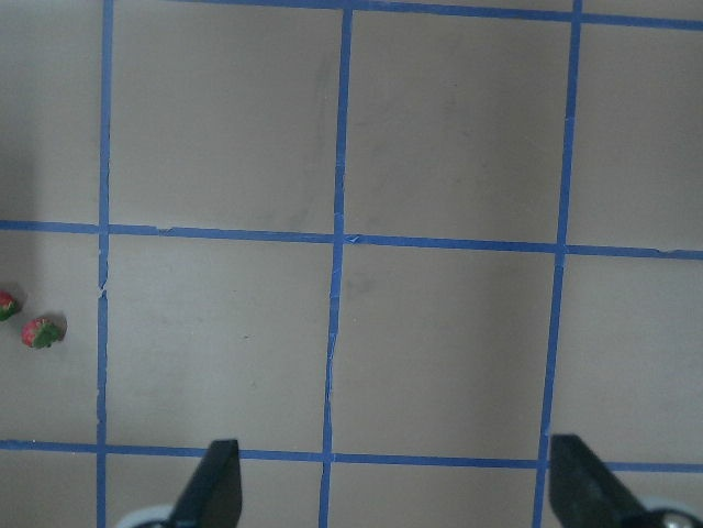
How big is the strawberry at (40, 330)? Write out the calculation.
Physical span ≈ 3.0 cm
Opposite edges: (38, 317), (43, 347)
Span in pixels = √((43 - 38)² + (347 - 317)²) = 30 px
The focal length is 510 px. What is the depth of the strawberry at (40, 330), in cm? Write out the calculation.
Distance from the camera = focal length · physical span / span in pixels = 510 · 3.0 / 30 = 51.0 cm
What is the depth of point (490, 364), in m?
0.55
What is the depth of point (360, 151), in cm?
53.0
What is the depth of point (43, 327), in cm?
51.7
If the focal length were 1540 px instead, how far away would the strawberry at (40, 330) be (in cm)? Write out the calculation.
Distance from the camera = focal length · physical span / span in pixels = 1540 · 3.0 / 30 = 154.0 cm
